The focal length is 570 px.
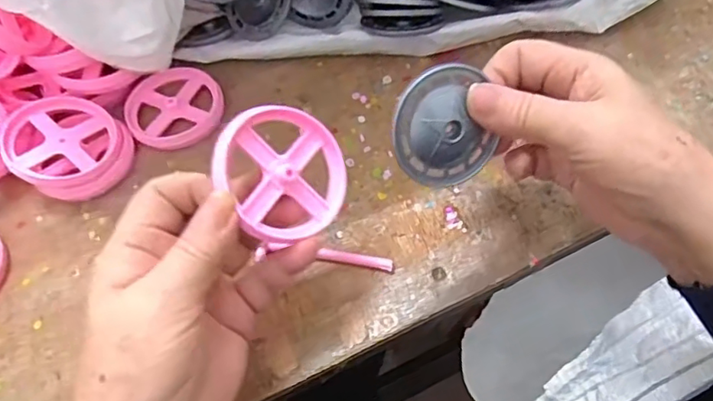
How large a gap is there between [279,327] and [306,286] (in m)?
0.028

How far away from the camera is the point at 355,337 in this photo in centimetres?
31.4

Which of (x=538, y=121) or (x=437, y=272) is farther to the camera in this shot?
(x=437, y=272)

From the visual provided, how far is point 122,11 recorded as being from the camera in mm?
357

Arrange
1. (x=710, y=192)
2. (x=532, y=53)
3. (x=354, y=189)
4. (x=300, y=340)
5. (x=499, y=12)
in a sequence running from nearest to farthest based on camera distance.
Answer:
(x=710, y=192)
(x=532, y=53)
(x=300, y=340)
(x=354, y=189)
(x=499, y=12)

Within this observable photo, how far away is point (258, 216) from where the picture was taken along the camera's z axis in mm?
271

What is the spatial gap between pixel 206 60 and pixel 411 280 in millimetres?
231

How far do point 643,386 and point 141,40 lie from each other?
1.250 ft

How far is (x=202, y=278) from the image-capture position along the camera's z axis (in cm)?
25.0

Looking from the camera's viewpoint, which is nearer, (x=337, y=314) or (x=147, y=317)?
(x=147, y=317)

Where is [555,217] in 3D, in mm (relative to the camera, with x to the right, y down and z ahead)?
(121, 10, 330)

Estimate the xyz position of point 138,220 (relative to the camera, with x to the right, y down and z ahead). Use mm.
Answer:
(-95, 9, 266)

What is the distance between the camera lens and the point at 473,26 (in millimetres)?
392

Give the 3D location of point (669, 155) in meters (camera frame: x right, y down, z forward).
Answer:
(0.131, -0.019, 0.224)

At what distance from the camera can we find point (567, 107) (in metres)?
0.241

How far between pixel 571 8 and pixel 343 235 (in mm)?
222

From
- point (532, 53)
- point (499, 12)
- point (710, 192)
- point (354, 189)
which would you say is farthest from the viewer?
point (499, 12)

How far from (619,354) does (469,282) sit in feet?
0.414

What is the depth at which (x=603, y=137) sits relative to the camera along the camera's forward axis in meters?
0.230

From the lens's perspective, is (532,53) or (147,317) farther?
(532,53)

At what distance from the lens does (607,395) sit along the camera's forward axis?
0.351m

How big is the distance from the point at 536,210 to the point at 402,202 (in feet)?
0.273

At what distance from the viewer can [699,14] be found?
400mm
